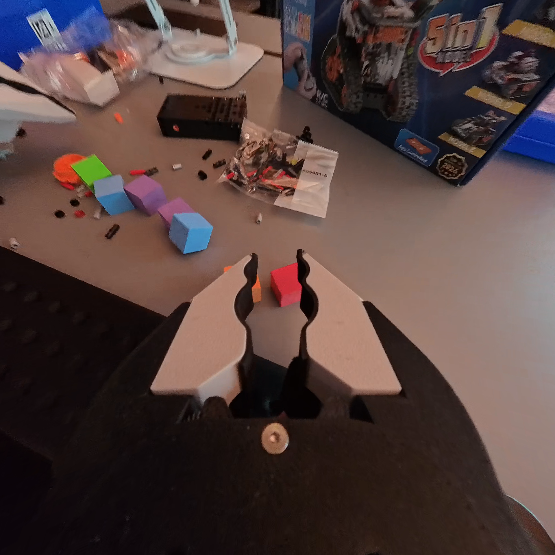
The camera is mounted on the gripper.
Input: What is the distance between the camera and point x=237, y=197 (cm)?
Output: 26.0 centimeters
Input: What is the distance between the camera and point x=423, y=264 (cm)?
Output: 22.6 centimeters
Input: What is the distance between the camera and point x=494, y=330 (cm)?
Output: 19.7 centimeters
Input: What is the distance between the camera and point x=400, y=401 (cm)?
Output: 6.0 centimeters
